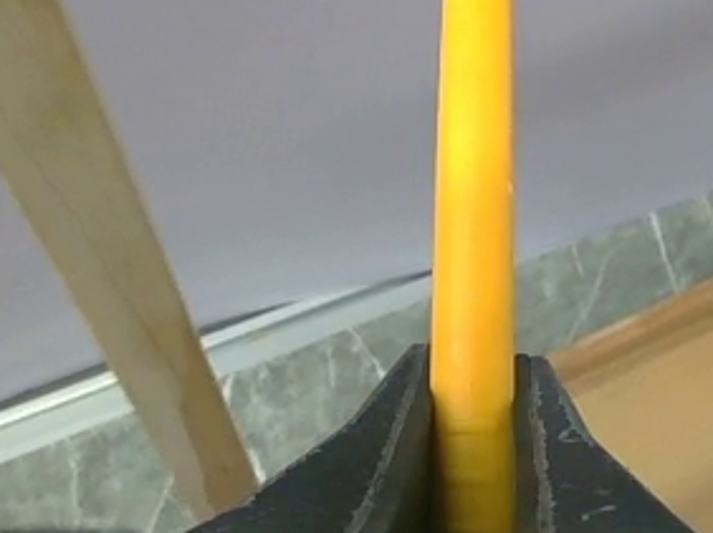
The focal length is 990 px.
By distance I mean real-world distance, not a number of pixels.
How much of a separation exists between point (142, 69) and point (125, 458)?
10.26 inches

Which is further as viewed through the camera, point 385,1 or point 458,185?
point 385,1

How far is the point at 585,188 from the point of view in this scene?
711 mm

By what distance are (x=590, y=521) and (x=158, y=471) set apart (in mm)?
592

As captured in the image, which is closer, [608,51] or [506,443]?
[506,443]

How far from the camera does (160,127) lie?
21.86 inches

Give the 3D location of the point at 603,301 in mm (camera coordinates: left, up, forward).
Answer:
(-175, -25, 688)

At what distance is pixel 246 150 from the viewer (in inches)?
23.34

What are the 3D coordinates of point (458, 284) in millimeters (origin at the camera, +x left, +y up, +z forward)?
(-13, -2, 123)

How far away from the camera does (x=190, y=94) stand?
54.4cm

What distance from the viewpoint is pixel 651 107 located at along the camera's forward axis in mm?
665

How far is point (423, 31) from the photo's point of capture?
56.6 centimetres

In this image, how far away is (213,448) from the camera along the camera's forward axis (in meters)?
0.229

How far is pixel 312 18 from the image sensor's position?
531mm

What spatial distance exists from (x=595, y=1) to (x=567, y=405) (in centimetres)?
50.0

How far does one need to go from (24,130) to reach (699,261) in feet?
2.071

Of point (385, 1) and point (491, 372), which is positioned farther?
point (385, 1)
